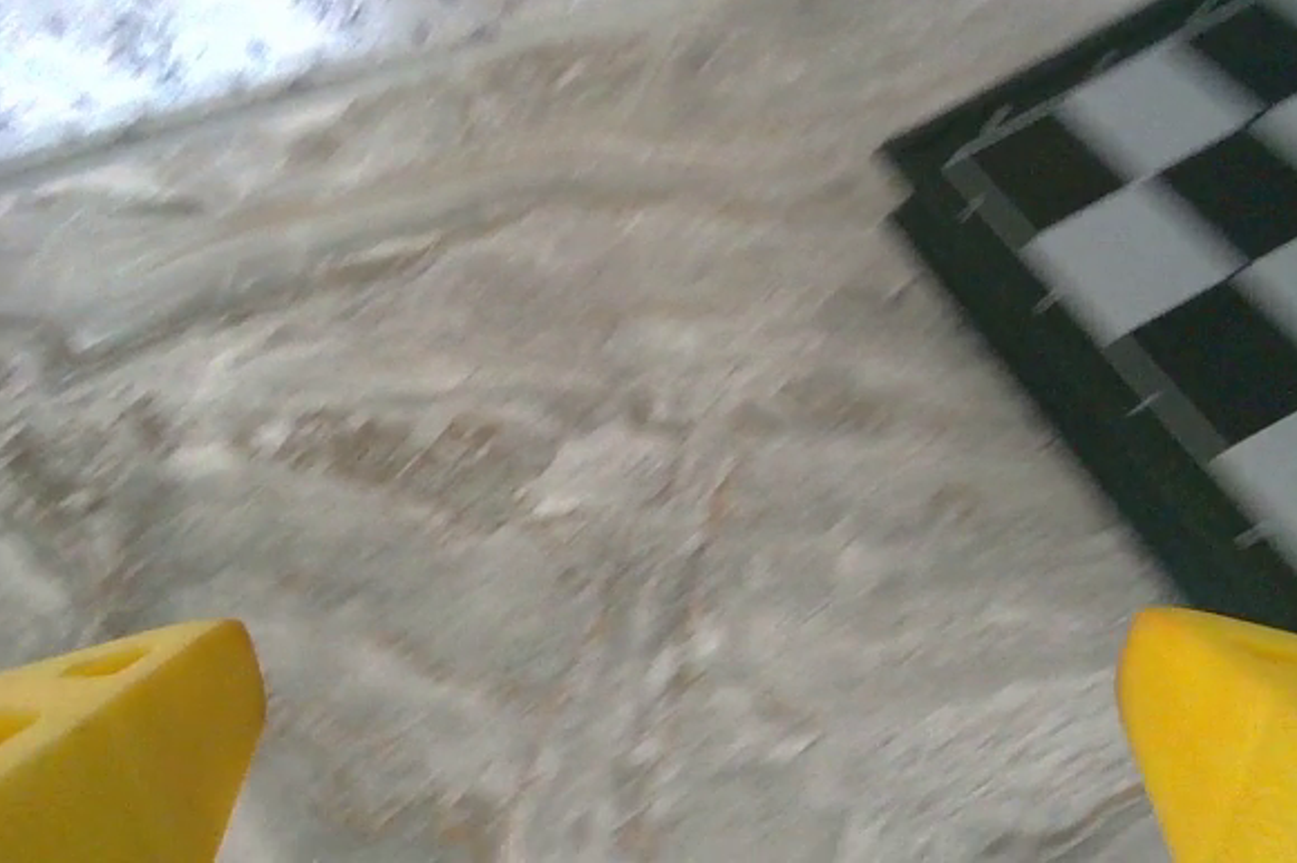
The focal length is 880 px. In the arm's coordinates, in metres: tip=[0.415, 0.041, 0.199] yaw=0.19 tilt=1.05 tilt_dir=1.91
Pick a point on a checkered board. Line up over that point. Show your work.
Checkered board: pixel (1155, 215)
Spot straight below the gripper: (866, 807)
Gap right in the image ≈ 0.109 m
Gap up in the image ≈ 0.146 m
Image right, in the arm's axes = (cos(yaw), sin(yaw)) = (cos(0.19), sin(0.19)) = (0.982, 0.189)
Image up, in the arm's axes = (-sin(yaw), cos(yaw)) = (-0.189, 0.982)
Move = gap right × image right + gap up × image up = 0.109 × (0.982, 0.189) + 0.146 × (-0.189, 0.982) = (0.079, 0.164) m
Goal = tip + move = (0.415, 0.041) + (0.079, 0.164) = (0.494, 0.205) m
Length of the move = √(0.079² + 0.164²) = 0.182 m
Already lined up (within 0.02 m)? 0.182 ≥ 0.02, so no
